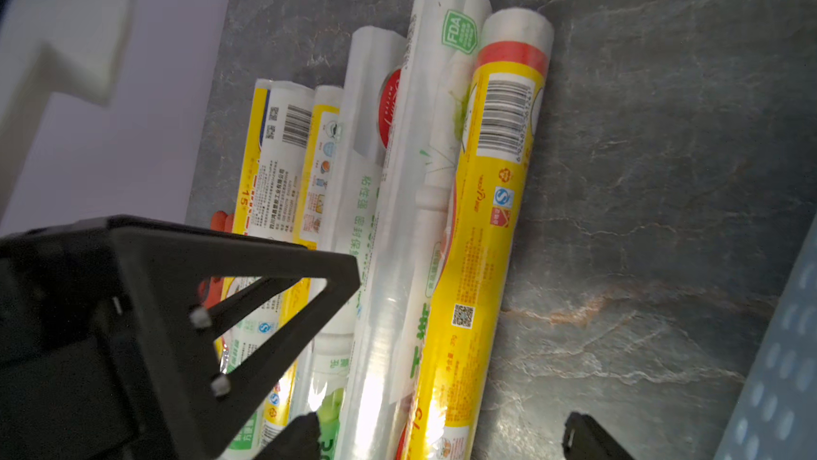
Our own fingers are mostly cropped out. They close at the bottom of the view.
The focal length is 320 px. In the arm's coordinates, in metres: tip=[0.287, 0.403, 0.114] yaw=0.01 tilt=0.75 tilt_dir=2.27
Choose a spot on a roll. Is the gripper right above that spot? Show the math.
Roll: at (508, 82)
Spot straight below the gripper: (531, 367)
Error right in the picture ≈ 0.001 m
Error up in the picture ≈ 0.138 m
Picture right, in the arm's axes = (cos(yaw), sin(yaw)) = (cos(0.01), sin(0.01)) = (1.000, 0.010)
Picture up, in the arm's axes = (-sin(yaw), cos(yaw)) = (-0.010, 1.000)
Move = error right × picture right + error up × picture up = 0.001 × (1.000, 0.010) + 0.138 × (-0.010, 1.000) = (0.000, 0.138) m
Target = tip + move = (0.287, 0.403) + (0.000, 0.138) = (0.287, 0.541) m
Distance to move = √(0.000² + 0.138²) = 0.138 m
Lined up (within 0.02 m)? 0.138 ≥ 0.02, so no
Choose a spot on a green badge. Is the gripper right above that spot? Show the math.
Green badge: at (460, 31)
Spot straight below the gripper: (531, 367)
Error right in the picture ≈ -0.025 m
Error up in the picture ≈ 0.173 m
Picture right, in the arm's axes = (cos(yaw), sin(yaw)) = (cos(0.01), sin(0.01)) = (1.000, 0.010)
Picture up, in the arm's axes = (-sin(yaw), cos(yaw)) = (-0.010, 1.000)
Move = error right × picture right + error up × picture up = -0.025 × (1.000, 0.010) + 0.173 × (-0.010, 1.000) = (-0.027, 0.173) m
Target = tip + move = (0.287, 0.403) + (-0.027, 0.173) = (0.260, 0.576) m
Distance to move = √((-0.027)² + 0.173²) = 0.175 m
Lined up (within 0.02 m)? 0.175 ≥ 0.02, so no
